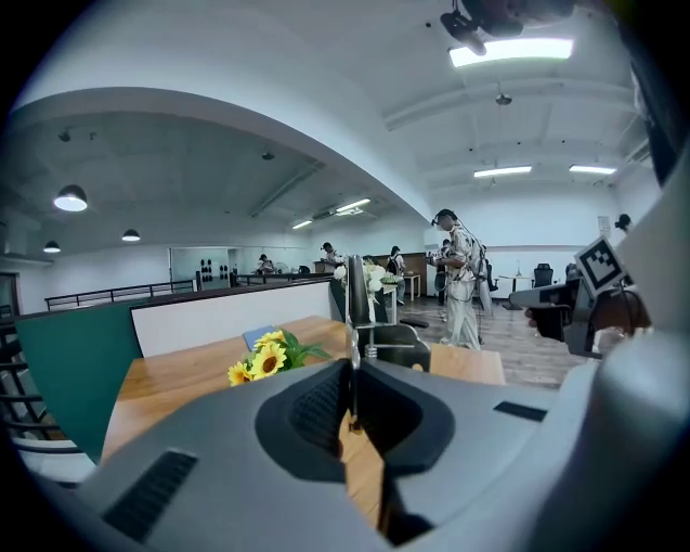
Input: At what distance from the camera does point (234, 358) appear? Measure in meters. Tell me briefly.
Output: The distance between the lens and point (234, 358) is 0.502 meters.
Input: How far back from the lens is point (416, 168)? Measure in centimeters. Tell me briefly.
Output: The distance from the camera to point (416, 168) is 312.5 centimeters.
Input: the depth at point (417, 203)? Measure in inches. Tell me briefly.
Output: The camera sees point (417, 203) at a depth of 117.5 inches.
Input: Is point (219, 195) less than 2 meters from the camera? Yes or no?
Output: No
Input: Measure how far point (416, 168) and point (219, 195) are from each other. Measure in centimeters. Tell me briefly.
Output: Going straight from point (416, 168) to point (219, 195) covers 553.5 centimeters.
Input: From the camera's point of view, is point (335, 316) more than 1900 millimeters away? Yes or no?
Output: No
